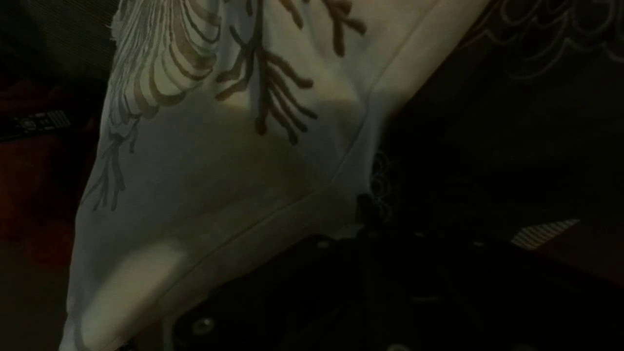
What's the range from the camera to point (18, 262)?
Roughly 75.7 centimetres from the viewpoint.
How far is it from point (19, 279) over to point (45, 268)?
I get 4.7 centimetres.
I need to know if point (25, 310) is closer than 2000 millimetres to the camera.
Yep.
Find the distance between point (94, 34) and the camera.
I'd say 66.7 centimetres.
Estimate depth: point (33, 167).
That's 69.0 centimetres.
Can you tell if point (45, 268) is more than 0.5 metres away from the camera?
Yep.
